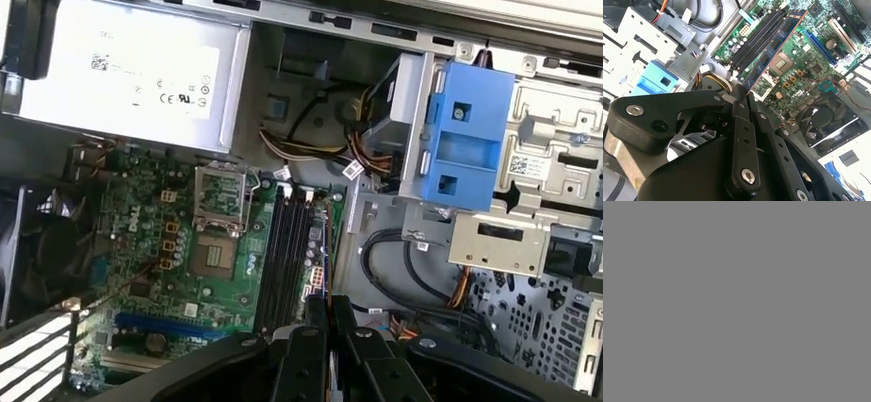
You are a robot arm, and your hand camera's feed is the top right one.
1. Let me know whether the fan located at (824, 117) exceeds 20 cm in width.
no
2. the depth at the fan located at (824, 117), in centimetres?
30 cm
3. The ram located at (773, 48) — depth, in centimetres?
15 cm
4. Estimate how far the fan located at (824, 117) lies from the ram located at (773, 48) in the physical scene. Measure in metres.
0.21 m
